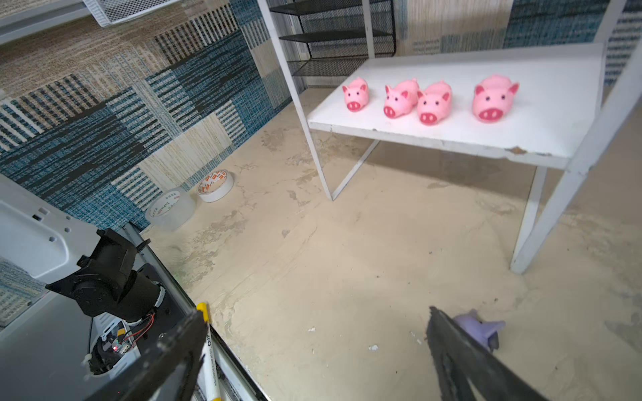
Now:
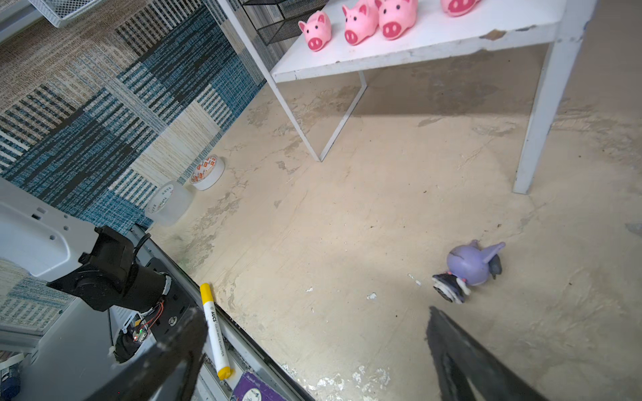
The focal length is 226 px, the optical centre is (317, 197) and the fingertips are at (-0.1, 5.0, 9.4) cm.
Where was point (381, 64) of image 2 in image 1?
[414, 143]
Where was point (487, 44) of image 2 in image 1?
[509, 155]
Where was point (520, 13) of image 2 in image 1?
[538, 137]
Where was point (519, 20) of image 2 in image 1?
[537, 144]
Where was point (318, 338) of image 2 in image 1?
[317, 382]
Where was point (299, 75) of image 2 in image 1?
[335, 129]
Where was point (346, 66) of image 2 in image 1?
[381, 135]
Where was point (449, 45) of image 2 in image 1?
[477, 147]
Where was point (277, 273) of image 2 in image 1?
[279, 305]
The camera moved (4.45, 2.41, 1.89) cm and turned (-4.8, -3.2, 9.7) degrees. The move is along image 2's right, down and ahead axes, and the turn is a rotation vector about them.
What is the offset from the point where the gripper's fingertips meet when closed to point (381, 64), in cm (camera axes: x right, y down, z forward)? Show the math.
Match in image 1: (414, 143)
Lens distortion: small, but non-square pixels can throw off triangulation
Depth by eye ≈ 20.6 cm
Right of the camera ≈ 5.8 cm
Down from the camera ≈ -11.3 cm
From the fingertips = (right, down, depth) - fingertips = (5.8, -11.3, 20.6) - (-0.1, 5.0, 9.4) = (5.9, -16.3, 11.2) cm
Between the fingers? no
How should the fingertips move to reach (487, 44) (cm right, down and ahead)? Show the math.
Match in image 1: (509, 155)
Lens distortion: small, but non-square pixels can throw off triangulation
Depth by eye ≈ 15.4 cm
Right of the camera ≈ 11.6 cm
Down from the camera ≈ -9.8 cm
From the fingertips = (right, down, depth) - fingertips = (11.6, -9.8, 15.4) - (-0.1, 5.0, 9.4) = (11.7, -14.8, 6.0) cm
Between the fingers? no
